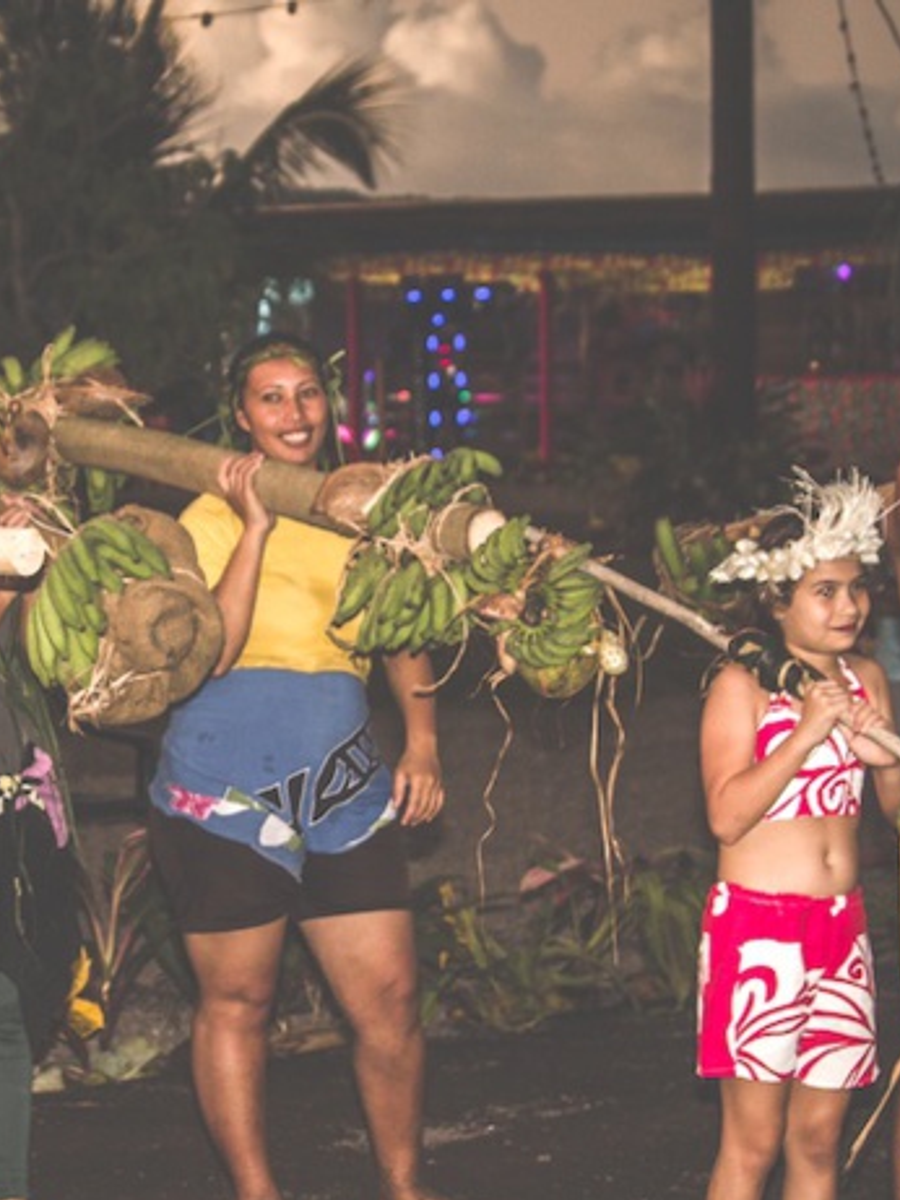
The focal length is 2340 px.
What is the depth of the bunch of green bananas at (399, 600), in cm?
496.3
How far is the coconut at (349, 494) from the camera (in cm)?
488.7
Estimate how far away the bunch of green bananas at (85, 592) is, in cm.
480.5
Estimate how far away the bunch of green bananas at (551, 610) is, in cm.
482.8
